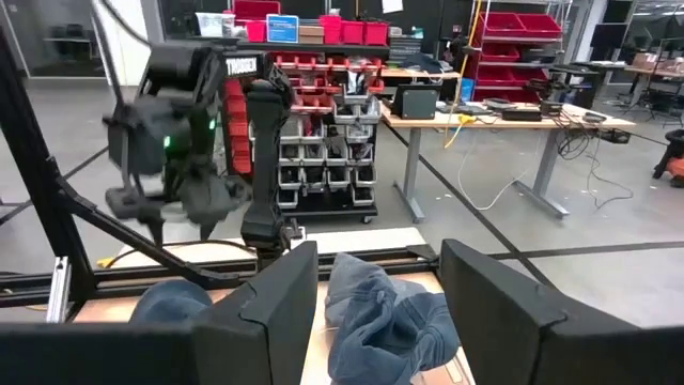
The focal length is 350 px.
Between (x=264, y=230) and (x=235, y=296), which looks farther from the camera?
(x=264, y=230)

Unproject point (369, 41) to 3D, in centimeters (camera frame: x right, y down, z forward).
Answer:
(16.2, -96.7, 217.2)

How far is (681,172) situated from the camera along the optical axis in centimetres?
319.9

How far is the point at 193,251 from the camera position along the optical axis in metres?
0.818

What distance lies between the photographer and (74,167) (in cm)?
305.5

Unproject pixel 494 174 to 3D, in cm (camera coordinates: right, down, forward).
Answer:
(150.1, -19.4, 342.6)

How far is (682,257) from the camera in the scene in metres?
2.283

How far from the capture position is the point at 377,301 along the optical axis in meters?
0.413

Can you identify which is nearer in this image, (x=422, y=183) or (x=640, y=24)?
(x=422, y=183)

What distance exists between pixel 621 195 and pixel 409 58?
2.842 meters

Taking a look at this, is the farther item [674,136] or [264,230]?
[674,136]

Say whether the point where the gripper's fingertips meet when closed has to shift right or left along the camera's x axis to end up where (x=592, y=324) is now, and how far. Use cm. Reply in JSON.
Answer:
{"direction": "right", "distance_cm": 3.1}

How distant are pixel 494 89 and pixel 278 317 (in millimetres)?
5303

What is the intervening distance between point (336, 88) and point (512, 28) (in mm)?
3771

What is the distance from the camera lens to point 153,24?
470.1 cm

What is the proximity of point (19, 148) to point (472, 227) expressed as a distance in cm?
253.3

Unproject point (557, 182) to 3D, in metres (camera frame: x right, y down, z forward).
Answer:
(2.066, -0.116, 3.307)

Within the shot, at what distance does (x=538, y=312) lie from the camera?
0.062 meters

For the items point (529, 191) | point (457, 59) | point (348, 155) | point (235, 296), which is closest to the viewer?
point (235, 296)

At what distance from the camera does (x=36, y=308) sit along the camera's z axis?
2.188 ft

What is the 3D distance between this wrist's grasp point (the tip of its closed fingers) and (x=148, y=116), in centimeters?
33.8

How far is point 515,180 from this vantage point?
323.0cm

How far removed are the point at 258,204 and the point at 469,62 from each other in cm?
473.0

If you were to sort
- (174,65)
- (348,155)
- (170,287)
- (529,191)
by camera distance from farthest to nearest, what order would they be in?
(529,191) > (348,155) > (170,287) > (174,65)

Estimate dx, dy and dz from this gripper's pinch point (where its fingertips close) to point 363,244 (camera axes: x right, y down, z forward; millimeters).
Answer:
(40, 106, 750)

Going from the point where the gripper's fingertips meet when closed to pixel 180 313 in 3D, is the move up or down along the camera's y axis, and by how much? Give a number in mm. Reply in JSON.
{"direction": "down", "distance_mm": 183}

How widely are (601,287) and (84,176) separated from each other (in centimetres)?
395.4
